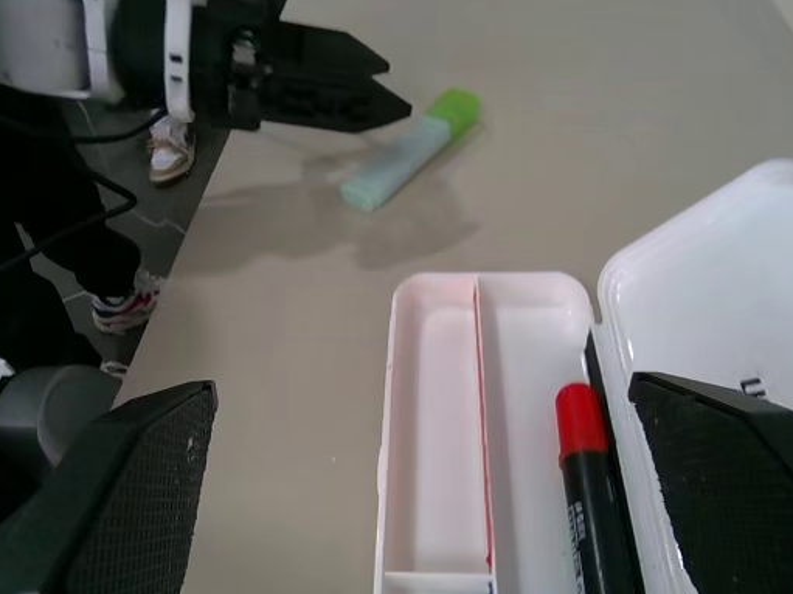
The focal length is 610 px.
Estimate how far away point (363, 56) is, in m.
0.302
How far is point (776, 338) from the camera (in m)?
0.189
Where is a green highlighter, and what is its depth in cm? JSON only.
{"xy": [452, 113], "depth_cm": 36.8}
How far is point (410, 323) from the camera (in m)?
0.274
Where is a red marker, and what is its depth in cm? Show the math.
Position in the image: (604, 577)
Edges: (573, 557), (626, 548)
Span in the image = √((626 − 573)² + (557 − 548)²) = 54 px
Real span ≈ 1.7 cm
Distance = focal length × real span / span in the image = 610 × 1.7 / 54 = 19.2 cm
